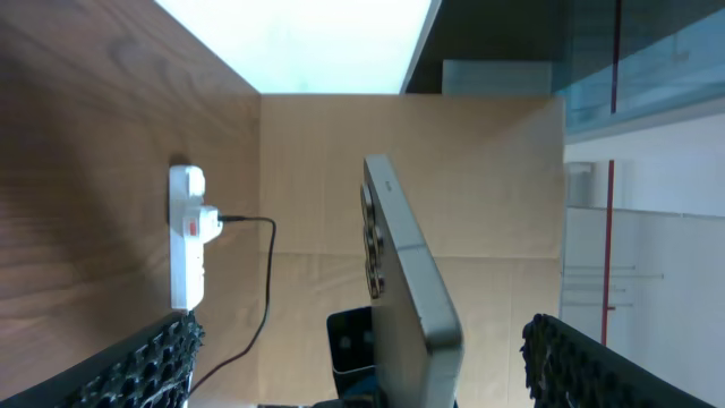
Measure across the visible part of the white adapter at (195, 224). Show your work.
True size: about 20.9 cm
Endpoints: (195, 167), (195, 306)
Apparent size = 306 - 167 = 139 px
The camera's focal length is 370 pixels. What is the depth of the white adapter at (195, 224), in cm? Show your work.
Distance from the camera = focal length * true size / apparent size = 370 * 20.9 / 139 = 55.6 cm
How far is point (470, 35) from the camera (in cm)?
80.0
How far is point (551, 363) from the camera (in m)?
0.091
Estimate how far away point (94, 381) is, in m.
0.065
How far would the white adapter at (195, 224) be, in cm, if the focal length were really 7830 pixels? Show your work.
Distance from the camera = focal length * true size / apparent size = 7830 * 20.9 / 139 = 1177.3 cm
